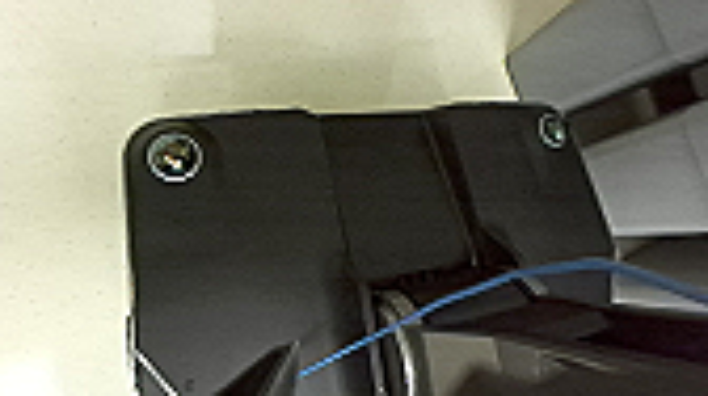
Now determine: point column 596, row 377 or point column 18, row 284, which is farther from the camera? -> point column 18, row 284
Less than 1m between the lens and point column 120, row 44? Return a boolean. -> true
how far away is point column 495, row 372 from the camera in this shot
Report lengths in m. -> 0.272m
